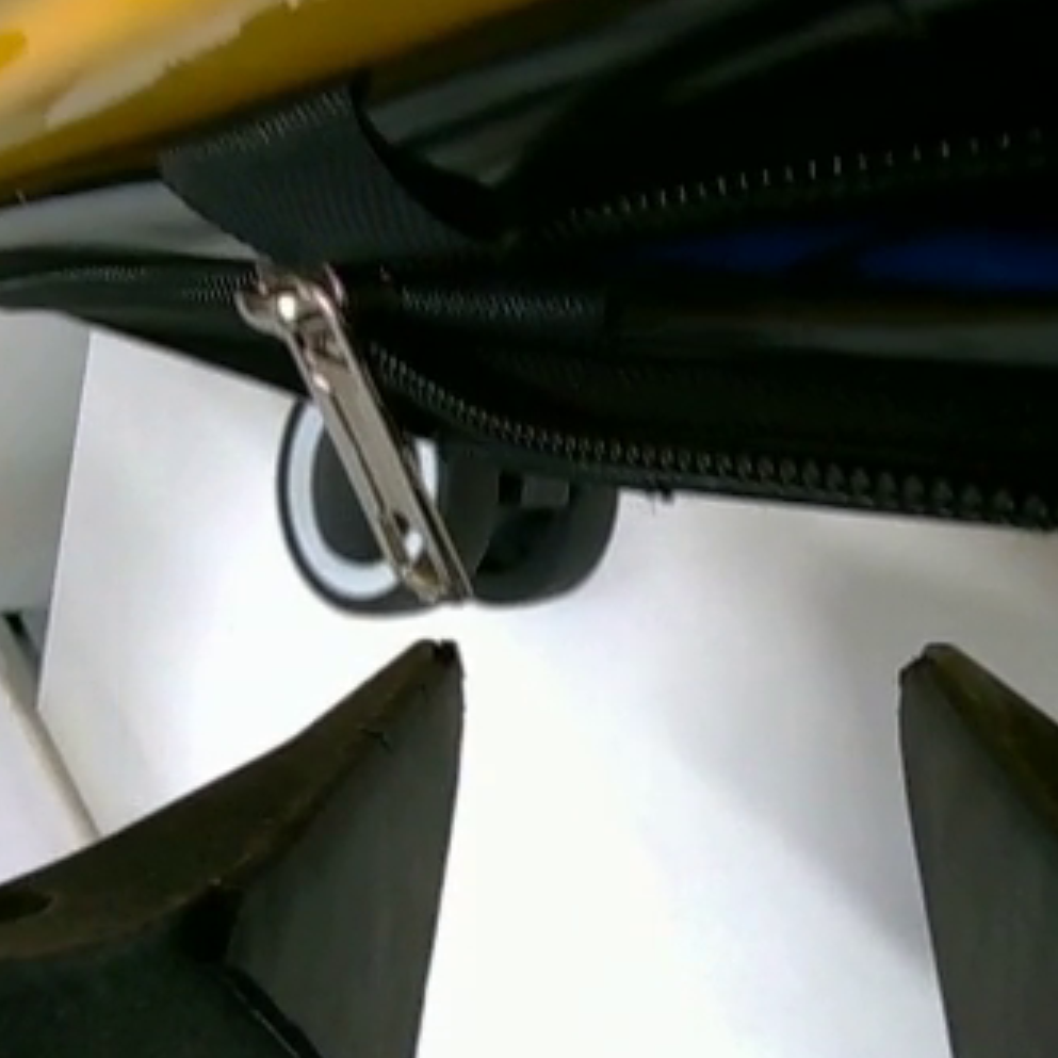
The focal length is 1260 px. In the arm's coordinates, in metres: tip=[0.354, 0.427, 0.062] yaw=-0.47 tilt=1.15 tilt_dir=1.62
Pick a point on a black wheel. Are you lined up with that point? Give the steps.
Black wheel: pixel (337, 554)
Spot straight below the gripper: (1011, 646)
Gap right in the image ~ -0.120 m
Gap up in the image ~ 0.015 m
Image right, in the arm's axes = (cos(yaw), sin(yaw)) = (cos(-0.47), sin(-0.47)) = (0.892, -0.453)
Image up, in the arm's axes = (-sin(yaw), cos(yaw)) = (0.453, 0.892)
Move = gap right * image right + gap up * image up = -0.120 * (0.892, -0.453) + 0.015 * (0.453, 0.892) = (-0.100, 0.068) m
Target = tip + move = (0.354, 0.427) + (-0.100, 0.068) = (0.254, 0.495) m
Distance to move = sqrt((-0.100)**2 + 0.068**2) = 0.121 m
Lined up (within 0.02 m)? 0.121 >= 0.02, so no
